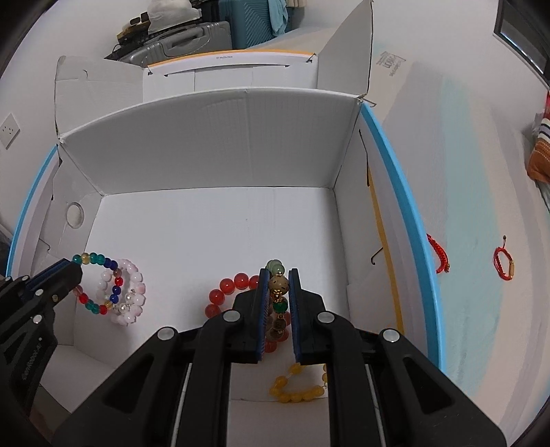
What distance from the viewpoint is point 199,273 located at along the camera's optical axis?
18.8cm

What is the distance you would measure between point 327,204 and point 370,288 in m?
0.113

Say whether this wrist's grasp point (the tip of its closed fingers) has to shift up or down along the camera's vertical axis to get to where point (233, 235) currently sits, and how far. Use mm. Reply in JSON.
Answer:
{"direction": "up", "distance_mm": 25}

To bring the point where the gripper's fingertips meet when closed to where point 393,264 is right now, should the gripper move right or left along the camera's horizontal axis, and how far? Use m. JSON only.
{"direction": "right", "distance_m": 0.063}

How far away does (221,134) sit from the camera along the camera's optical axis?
17.1 centimetres

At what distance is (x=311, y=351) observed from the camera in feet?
0.204

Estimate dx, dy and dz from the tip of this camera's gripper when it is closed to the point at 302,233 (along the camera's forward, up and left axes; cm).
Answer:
(8.2, 2.7, -2.1)

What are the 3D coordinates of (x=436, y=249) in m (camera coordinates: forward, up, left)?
(0.200, -0.029, -0.184)

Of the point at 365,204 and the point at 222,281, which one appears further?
the point at 222,281

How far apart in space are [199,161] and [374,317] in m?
0.208

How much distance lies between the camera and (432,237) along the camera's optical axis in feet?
0.691

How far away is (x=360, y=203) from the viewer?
0.159m

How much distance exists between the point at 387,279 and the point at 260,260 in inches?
4.67

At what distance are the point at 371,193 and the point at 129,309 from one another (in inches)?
9.52

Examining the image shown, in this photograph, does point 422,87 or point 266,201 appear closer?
point 266,201

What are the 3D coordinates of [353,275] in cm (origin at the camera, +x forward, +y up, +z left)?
(17.3, -4.5, -6.4)

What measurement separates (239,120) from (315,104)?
0.210 feet

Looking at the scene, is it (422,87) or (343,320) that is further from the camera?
(422,87)

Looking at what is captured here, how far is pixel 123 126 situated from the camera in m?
0.144

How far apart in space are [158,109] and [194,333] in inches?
6.75

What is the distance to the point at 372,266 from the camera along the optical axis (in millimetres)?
137

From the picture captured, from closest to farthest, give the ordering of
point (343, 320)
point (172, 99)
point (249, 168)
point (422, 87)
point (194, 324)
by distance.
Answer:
point (343, 320) → point (172, 99) → point (194, 324) → point (249, 168) → point (422, 87)

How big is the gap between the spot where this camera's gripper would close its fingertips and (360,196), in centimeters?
9.0

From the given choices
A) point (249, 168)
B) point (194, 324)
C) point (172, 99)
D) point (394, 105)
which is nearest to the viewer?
point (172, 99)

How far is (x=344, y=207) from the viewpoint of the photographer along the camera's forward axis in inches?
7.88

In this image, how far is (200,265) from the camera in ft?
0.630

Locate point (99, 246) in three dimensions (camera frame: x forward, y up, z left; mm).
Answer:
(195, -28, 231)
